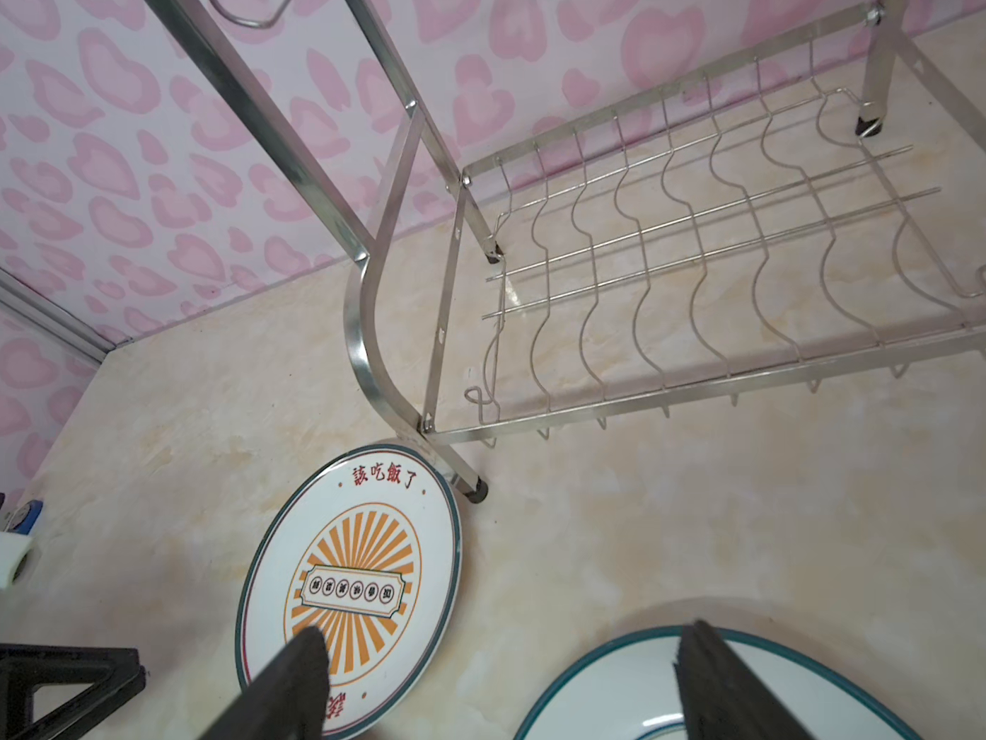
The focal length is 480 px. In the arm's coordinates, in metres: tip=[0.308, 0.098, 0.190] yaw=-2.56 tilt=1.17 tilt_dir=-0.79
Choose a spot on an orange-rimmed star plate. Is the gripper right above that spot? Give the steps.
Orange-rimmed star plate: at (353, 571)
Going straight down, the gripper lands at: (650, 722)
Offset right in the picture ≈ -0.192 m
Offset up in the picture ≈ 0.092 m
Picture right, in the arm's axes = (cos(yaw), sin(yaw)) = (cos(-2.56), sin(-2.56)) = (-0.836, -0.549)
Picture up, in the arm's axes = (-sin(yaw), cos(yaw)) = (0.549, -0.836)
Move = offset right * picture right + offset up * picture up = -0.192 * (-0.836, -0.549) + 0.092 * (0.549, -0.836) = (0.211, 0.028) m
New position = tip + move = (0.308, 0.098) + (0.211, 0.028) = (0.519, 0.126) m
Length of the move = sqrt(0.211^2 + 0.028^2) = 0.213 m
Lined up (within 0.02 m)? 0.213 >= 0.02, so no
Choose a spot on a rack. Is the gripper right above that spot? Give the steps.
Rack: at (744, 221)
Going straight down, the gripper lands at: (650, 722)
Offset right in the picture ≈ 0.129 m
Offset up in the picture ≈ 0.295 m
Picture right, in the arm's axes = (cos(yaw), sin(yaw)) = (cos(-2.56), sin(-2.56)) = (-0.836, -0.549)
Picture up, in the arm's axes = (-sin(yaw), cos(yaw)) = (0.549, -0.836)
Move = offset right * picture right + offset up * picture up = 0.129 * (-0.836, -0.549) + 0.295 * (0.549, -0.836) = (0.054, -0.317) m
New position = tip + move = (0.308, 0.098) + (0.054, -0.317) = (0.362, -0.219) m
Length of the move = sqrt(0.054^2 + (-0.317)^2) = 0.322 m
Lined up (within 0.02 m)? 0.322 >= 0.02, so no
